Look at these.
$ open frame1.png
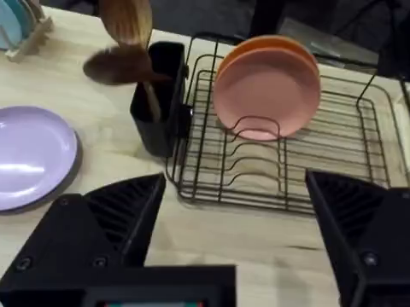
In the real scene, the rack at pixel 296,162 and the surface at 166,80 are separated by 26.7 cm, point to point.
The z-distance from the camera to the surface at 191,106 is 54.7 cm.
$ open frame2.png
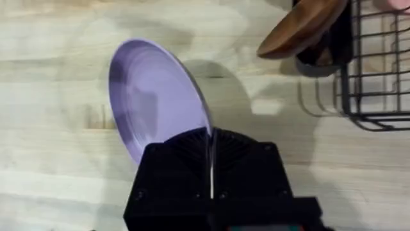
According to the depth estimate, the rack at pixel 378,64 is 33.1 cm from the camera.
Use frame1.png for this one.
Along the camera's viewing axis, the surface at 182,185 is 50.9 cm out.
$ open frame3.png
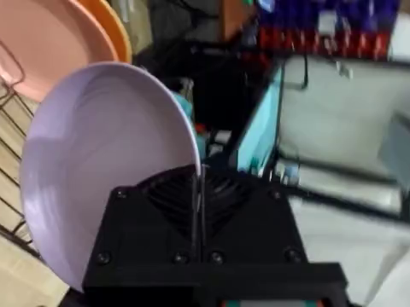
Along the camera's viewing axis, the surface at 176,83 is 222.5 cm out.
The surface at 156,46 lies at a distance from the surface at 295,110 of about 131.2 cm.
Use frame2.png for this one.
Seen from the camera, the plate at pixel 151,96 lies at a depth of 24.4 cm.
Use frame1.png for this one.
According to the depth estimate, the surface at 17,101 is 55.8 cm from the camera.
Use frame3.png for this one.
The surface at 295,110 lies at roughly 272.7 cm from the camera.
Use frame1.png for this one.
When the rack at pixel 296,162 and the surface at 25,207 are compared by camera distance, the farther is the rack at pixel 296,162.
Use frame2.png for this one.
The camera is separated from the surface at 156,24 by 41.4 cm.
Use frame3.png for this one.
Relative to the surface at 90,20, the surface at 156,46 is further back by 182.8 cm.
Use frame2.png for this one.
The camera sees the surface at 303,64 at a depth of 25.4 cm.
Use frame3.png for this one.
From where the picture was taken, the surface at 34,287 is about 52.1 cm away.
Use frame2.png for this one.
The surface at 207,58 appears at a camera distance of 39.1 cm.
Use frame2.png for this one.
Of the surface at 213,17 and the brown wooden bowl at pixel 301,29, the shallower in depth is the brown wooden bowl at pixel 301,29.
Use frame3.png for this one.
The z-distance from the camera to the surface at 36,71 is 37.9 cm.
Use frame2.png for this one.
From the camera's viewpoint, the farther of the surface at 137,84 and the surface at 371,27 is the surface at 371,27.
